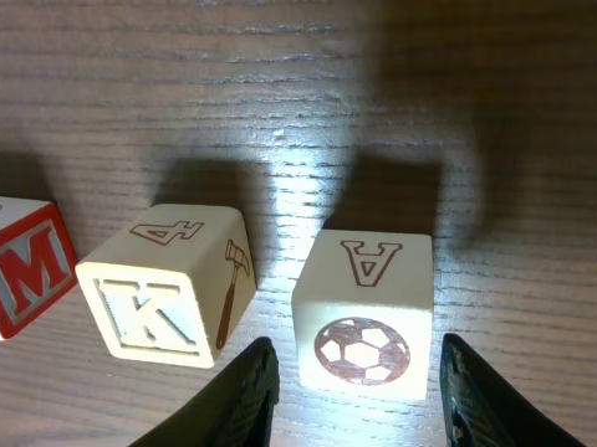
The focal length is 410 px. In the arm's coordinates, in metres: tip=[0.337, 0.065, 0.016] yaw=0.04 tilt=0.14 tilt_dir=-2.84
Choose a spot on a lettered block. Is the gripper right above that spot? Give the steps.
Lettered block: pixel (164, 278)
Spot straight below the gripper: (349, 369)
Offset right in the image ≈ -0.041 m
Offset up in the image ≈ 0.022 m
Image right, in the arm's axes = (cos(yaw), sin(yaw)) = (cos(0.04), sin(0.04)) = (0.999, 0.040)
Image up, in the arm's axes = (-sin(yaw), cos(yaw)) = (-0.040, 0.999)
Move = offset right * image right + offset up * image up = -0.041 * (0.999, 0.040) + 0.022 * (-0.040, 0.999) = (-0.042, 0.020) m
Target = tip + move = (0.337, 0.065) + (-0.042, 0.020) = (0.295, 0.085) m
Distance to move = sqrt((-0.042)^2 + 0.020^2) = 0.047 m
Lined up (within 0.02 m)? 0.047 >= 0.02, so no
